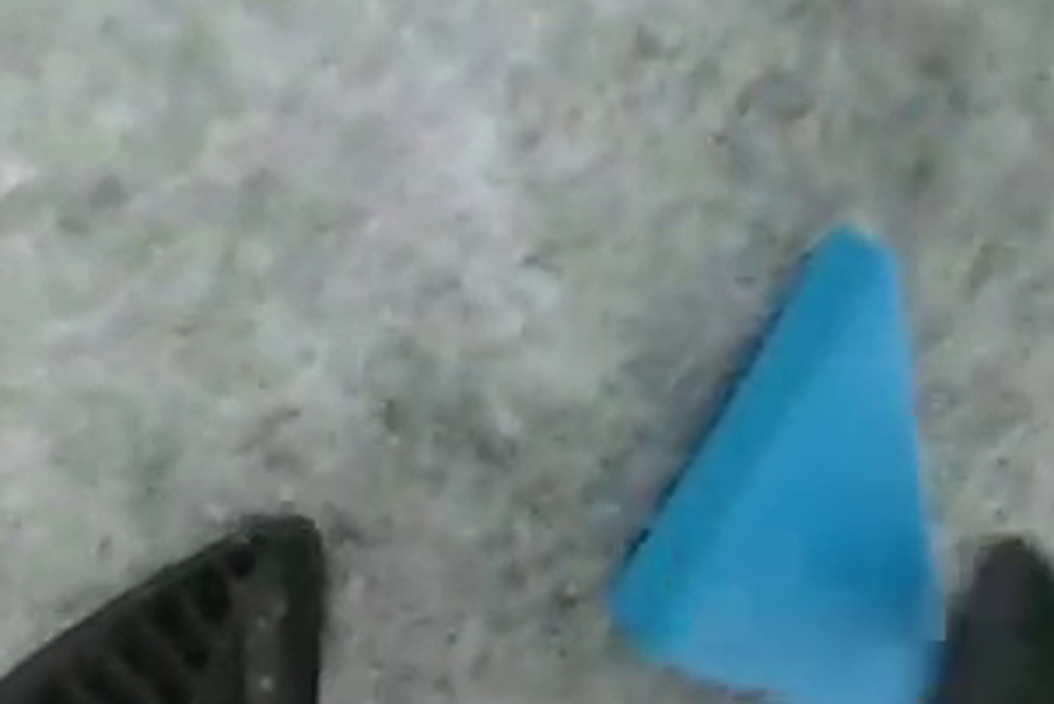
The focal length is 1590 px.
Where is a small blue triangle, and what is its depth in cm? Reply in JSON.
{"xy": [782, 583], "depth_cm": 12.7}
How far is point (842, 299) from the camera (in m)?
0.123
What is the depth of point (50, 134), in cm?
10.4
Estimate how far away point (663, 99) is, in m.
0.117
